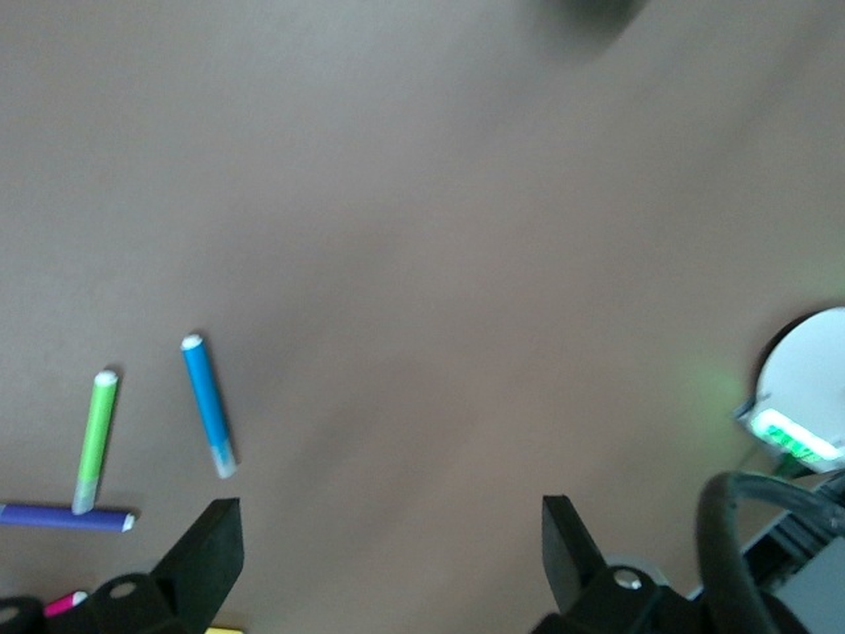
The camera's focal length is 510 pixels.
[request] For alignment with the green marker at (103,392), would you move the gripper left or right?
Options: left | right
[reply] left
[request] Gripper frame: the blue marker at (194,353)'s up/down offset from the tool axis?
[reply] 0.6 cm up.
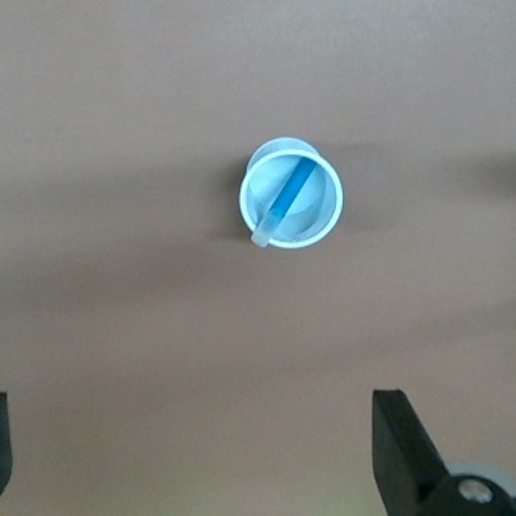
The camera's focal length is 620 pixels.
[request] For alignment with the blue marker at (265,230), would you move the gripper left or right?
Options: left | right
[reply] right
